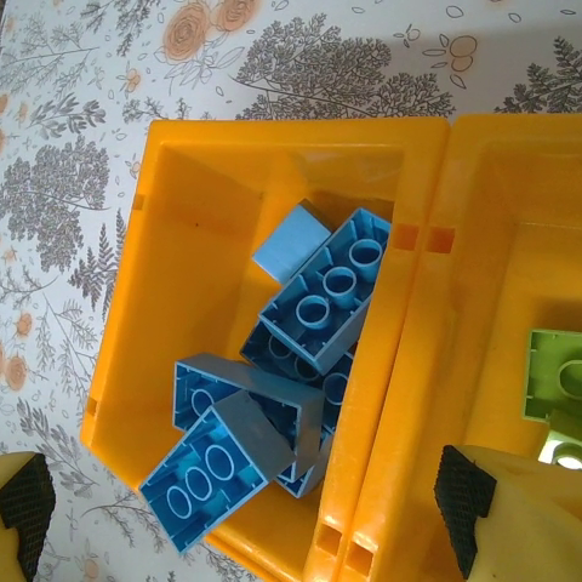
What depth does the camera see the blue lego brick @ (230,454) at?
=> Approx. 164 mm.
Does a 53 mm opening suffice to grasp the blue lego brick @ (230,454) across its width?
=> Yes.
